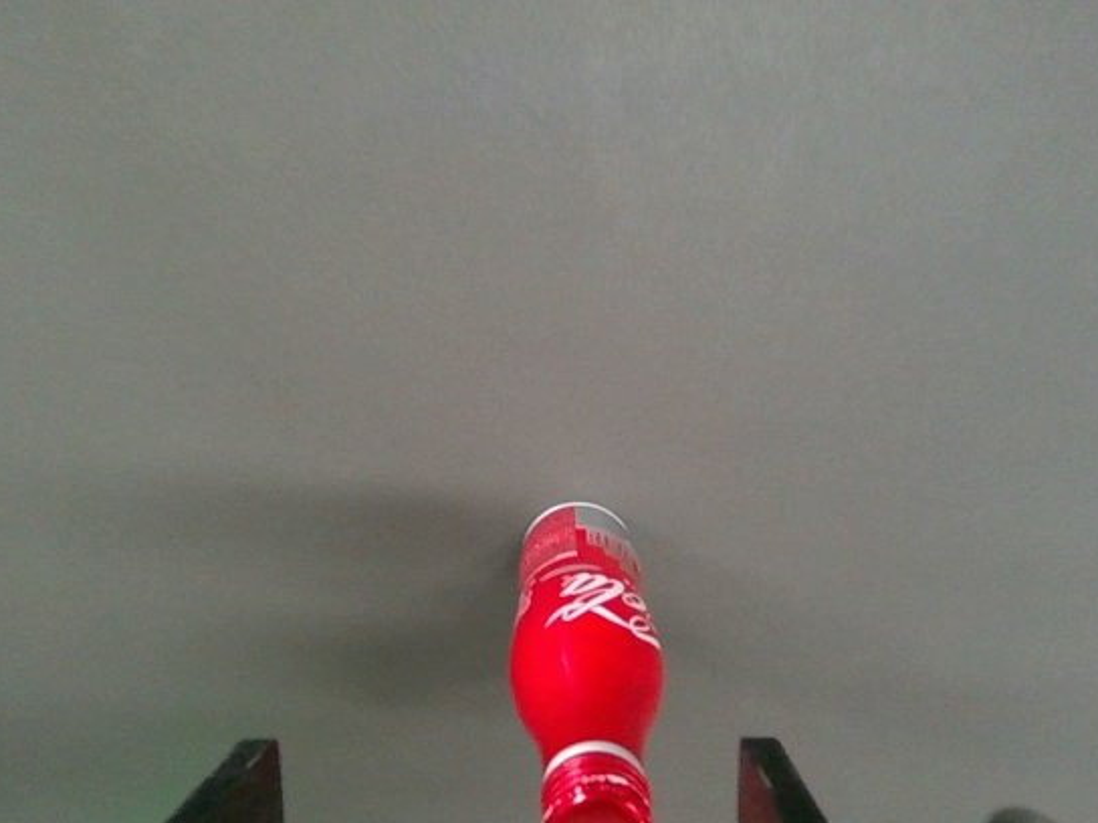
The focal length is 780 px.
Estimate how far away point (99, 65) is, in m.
0.30
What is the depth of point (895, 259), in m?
0.33
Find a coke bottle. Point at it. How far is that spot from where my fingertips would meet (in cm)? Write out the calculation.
Where the fingertips would meet: at (501, 752), depth: about 15.5 cm
Coke bottle: at (588, 654), depth: about 22.4 cm
Forward = object depth - fingertip depth = 22.4 - 15.5 = 6.9 cm
Right of the fingertips: about 2.1 cm
Down from the fingertips: about -0.5 cm
Straight-line distance = sqrt(forward^2 + right^2 + down^2) = sqrt(6.9^2 + 2.1^2 + (-0.5)^2) = 7.2 cm
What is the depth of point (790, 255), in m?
0.33
